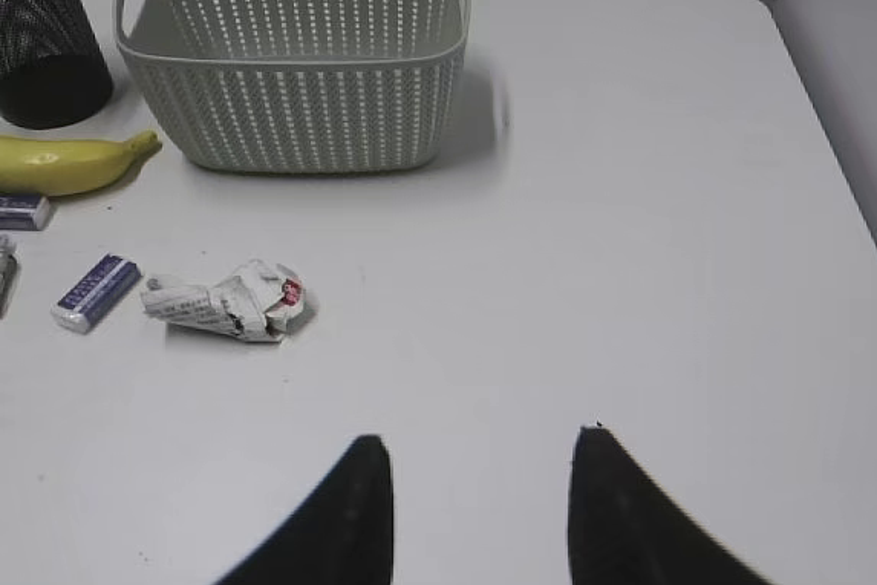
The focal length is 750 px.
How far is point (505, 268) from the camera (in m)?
0.459
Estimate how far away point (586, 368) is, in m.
0.416
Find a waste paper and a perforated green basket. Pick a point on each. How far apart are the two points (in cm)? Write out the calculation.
Waste paper: at (231, 300), depth ≈ 40.4 cm
Perforated green basket: at (293, 72), depth ≈ 42.5 cm
Difference across the image ≈ 13.2 cm
Depth difference = 42.5 - 40.4 = 2.1 cm
Total distance = sqrt(difference across the image^2 + depth difference^2) = sqrt(13.2^2 + 2.1^2) = 13.4 cm
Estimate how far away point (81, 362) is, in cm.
40.5
